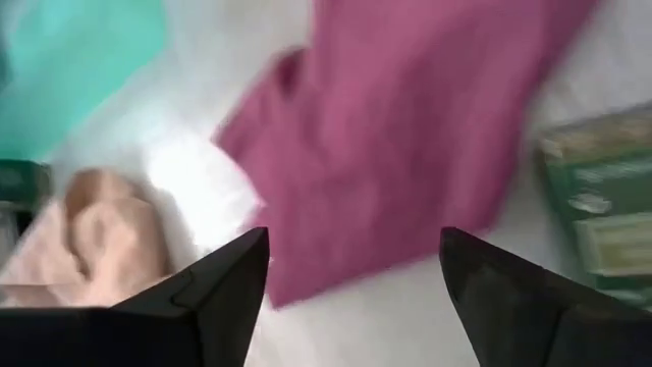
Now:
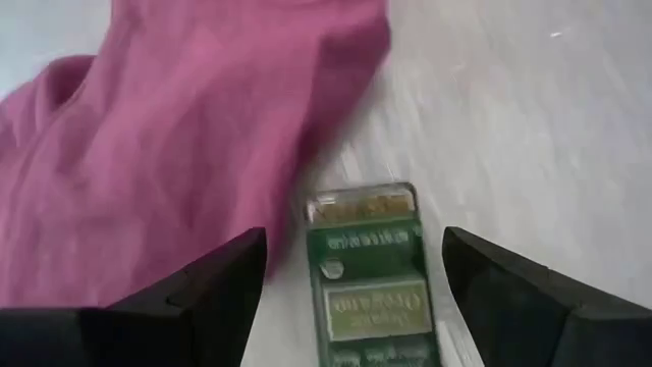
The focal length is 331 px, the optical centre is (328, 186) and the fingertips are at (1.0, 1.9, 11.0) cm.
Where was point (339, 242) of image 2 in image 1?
[596, 172]
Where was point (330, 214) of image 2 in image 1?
[581, 148]
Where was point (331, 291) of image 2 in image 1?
[594, 228]
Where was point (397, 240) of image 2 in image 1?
out of view
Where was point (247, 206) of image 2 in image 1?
[471, 156]
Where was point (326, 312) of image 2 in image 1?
[591, 248]
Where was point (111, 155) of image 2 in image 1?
[344, 126]
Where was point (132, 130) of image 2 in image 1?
[359, 102]
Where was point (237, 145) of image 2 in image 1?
[460, 94]
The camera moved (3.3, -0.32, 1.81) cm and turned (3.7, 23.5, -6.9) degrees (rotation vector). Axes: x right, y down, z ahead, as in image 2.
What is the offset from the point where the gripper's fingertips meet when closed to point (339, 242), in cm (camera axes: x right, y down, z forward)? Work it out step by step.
In image 1: (596, 172)
Lens distortion: small
With the camera's turn undone = (596, 172) rotated by (-3.7, -23.5, 6.9) degrees = (419, 213)
Parallax in x = 419 - 339 = 80 px
Pixels from centre = 419 - 328 = 91 px
Depth = (focal length * move right - pixels from centre * move ahead) / parallax = (331 * 3.3 - 91 * 1.81) / 80 = (1092.3 - 164.71) / 80 = 927.59 / 80 = 11.6 cm
Right of the camera = (x - centre x) * depth / focal length = (339 - 328) * 11.6 / 331 = 0.4 cm
Down from the camera = (y - centre y) * depth / focal length = (242 - 186) * 11.6 / 331 = 2.0 cm
Offset = (right, down, depth) - fingertips = (0.4, 2.0, 11.6) - (1.0, 1.9, 11.0) = (-0.6, 0.1, 0.6) cm
Between the fingers? maybe
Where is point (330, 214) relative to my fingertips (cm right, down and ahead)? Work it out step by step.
In image 1: (581, 148)
Lens distortion: small
With the camera's turn undone = (581, 148) rotated by (-3.7, -23.5, 6.9) degrees = (411, 192)
Parallax in x = 411 - 330 = 81 px
Pixels from centre = 411 - 328 = 83 px
Depth = (focal length * move right - pixels from centre * move ahead) / parallax = (331 * 3.3 - 83 * 1.81) / 81 = (1092.3 - 150.23) / 81 = 942.07 / 81 = 11.6 cm
Right of the camera = (x - centre x) * depth / focal length = (330 - 328) * 11.6 / 331 = 0.1 cm
Down from the camera = (y - centre y) * depth / focal length = (214 - 186) * 11.6 / 331 = 1.0 cm
Offset = (right, down, depth) - fingertips = (0.1, 1.0, 11.6) - (1.0, 1.9, 11.0) = (-0.9, -0.9, 0.6) cm
Between the fingers? maybe
